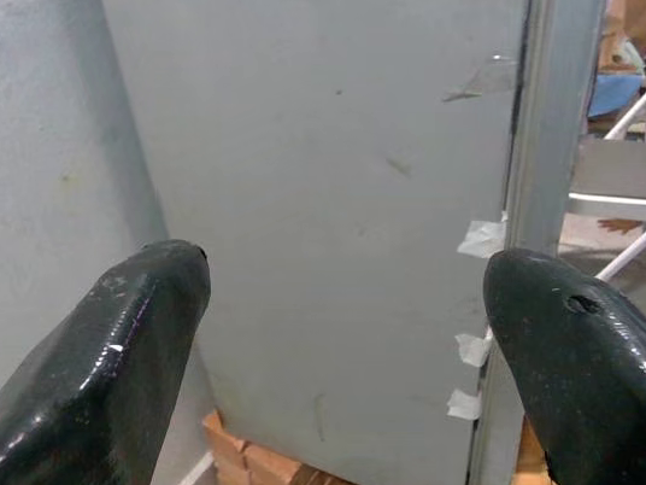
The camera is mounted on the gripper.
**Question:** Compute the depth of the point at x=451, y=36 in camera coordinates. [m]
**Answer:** ~0.335 m

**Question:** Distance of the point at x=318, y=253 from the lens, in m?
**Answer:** ~0.503 m

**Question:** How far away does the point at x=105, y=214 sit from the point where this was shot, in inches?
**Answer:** ~24.6 in

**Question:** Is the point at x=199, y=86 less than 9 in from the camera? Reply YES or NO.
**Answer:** NO

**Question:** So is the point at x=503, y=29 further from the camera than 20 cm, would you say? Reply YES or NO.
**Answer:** YES

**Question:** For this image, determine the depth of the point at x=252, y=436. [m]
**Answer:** ~0.779 m

